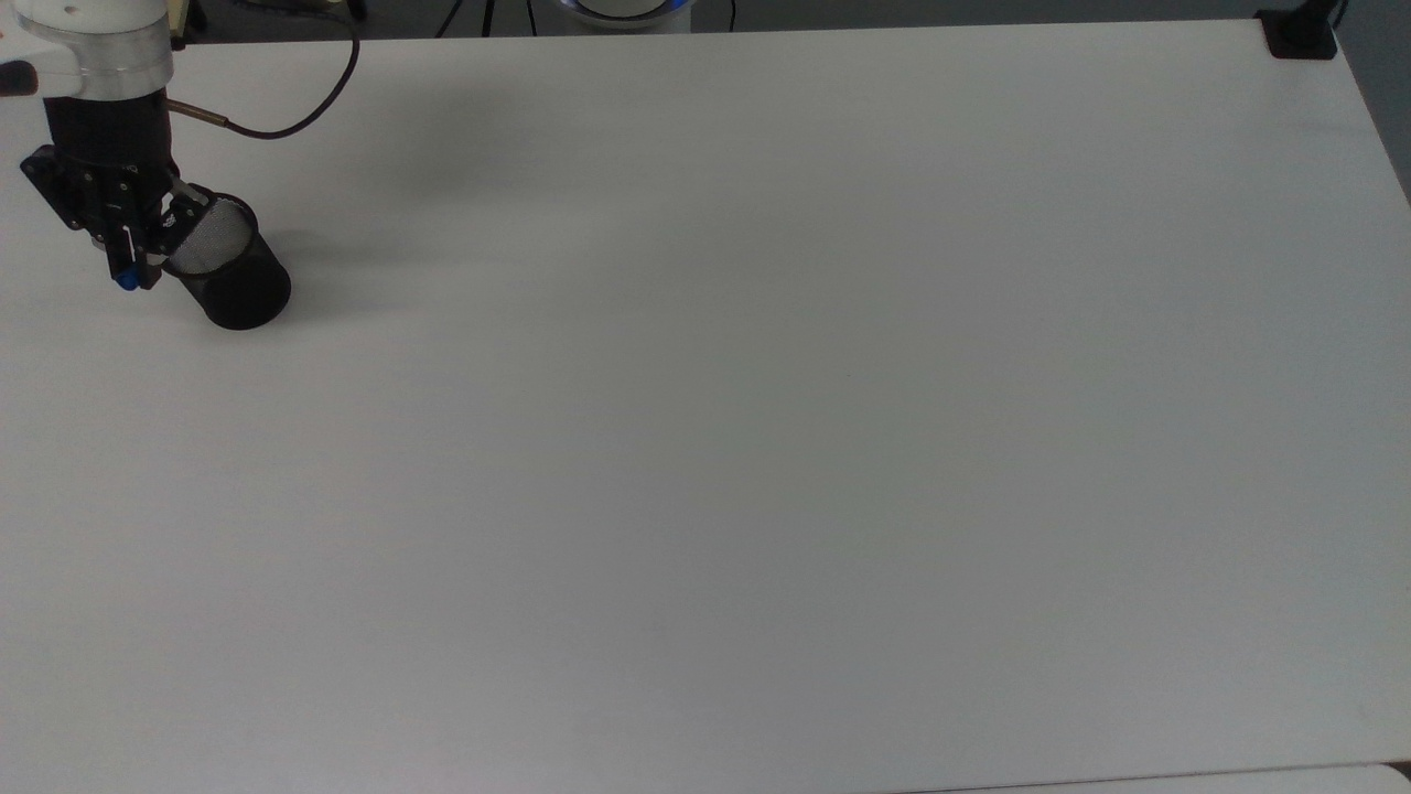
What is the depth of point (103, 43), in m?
0.61
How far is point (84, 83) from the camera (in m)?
0.62
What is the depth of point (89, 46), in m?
0.60
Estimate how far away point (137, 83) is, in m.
0.64
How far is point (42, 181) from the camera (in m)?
0.71
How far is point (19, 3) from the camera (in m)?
0.59
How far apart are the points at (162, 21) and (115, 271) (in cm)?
22.3
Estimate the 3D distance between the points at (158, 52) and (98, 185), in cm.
12.7
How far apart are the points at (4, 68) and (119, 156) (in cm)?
8.6
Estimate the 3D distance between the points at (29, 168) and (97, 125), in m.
0.10
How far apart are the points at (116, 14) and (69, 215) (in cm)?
19.7
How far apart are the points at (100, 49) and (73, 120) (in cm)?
6.5
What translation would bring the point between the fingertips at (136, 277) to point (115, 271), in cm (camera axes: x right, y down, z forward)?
-0.7, -0.2, -1.5
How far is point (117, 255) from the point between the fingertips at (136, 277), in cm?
2.6
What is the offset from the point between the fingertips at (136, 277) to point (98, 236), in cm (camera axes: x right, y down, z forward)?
-0.5, -2.6, -4.1
